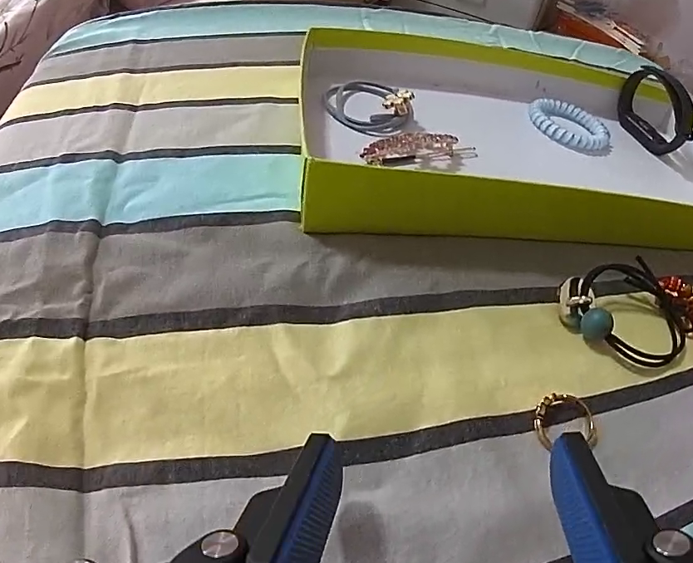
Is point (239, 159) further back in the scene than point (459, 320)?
yes
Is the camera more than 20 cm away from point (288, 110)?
yes
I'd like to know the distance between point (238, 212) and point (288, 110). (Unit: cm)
9.1
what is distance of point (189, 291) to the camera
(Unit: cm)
17.7
